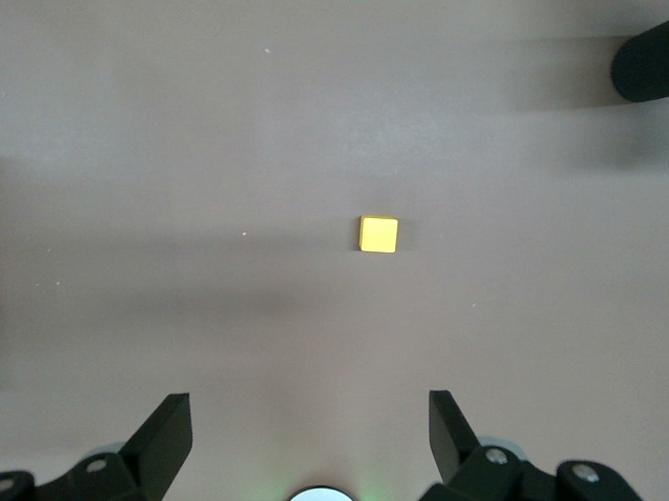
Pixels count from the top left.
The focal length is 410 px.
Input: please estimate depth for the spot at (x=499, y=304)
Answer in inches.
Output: about 26 inches
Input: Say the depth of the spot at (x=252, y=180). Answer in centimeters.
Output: about 62 centimeters
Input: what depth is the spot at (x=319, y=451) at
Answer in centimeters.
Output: about 71 centimeters
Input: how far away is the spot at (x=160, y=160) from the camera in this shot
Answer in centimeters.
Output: about 62 centimeters
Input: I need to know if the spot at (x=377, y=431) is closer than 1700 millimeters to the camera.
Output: yes
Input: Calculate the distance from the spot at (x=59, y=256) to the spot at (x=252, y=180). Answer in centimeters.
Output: about 34 centimeters
